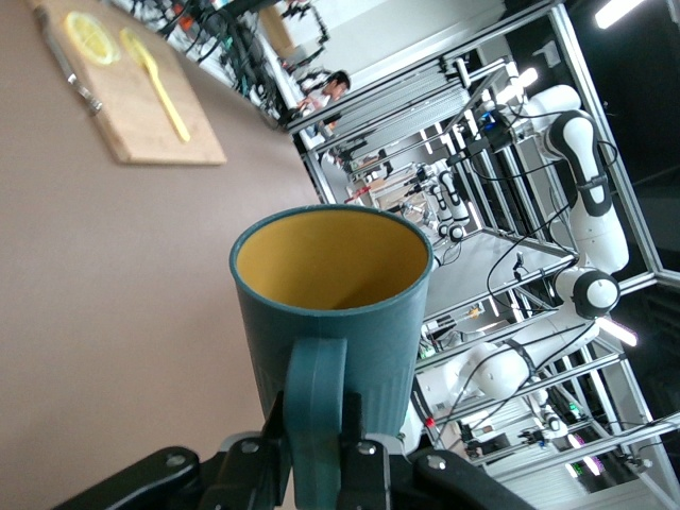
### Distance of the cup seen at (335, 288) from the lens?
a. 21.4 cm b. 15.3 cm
a

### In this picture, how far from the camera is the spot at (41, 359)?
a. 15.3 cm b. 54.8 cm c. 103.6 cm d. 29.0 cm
d

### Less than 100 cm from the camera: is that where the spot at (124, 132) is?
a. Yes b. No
a

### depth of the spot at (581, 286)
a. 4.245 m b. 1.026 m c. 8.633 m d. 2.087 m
b

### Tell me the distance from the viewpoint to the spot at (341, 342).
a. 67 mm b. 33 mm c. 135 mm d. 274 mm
c

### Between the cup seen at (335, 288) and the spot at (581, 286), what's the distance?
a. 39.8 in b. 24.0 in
a

